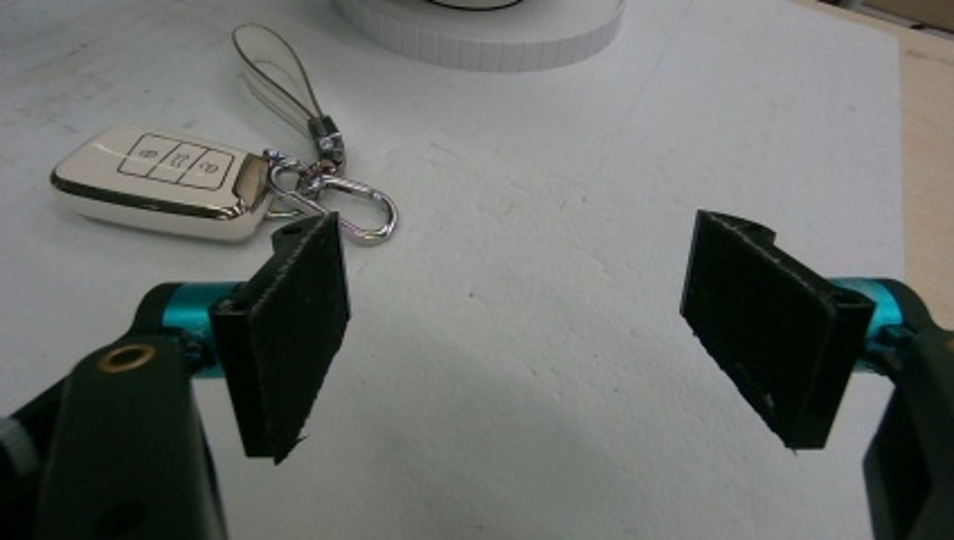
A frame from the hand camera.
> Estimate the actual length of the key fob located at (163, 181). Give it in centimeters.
6.4
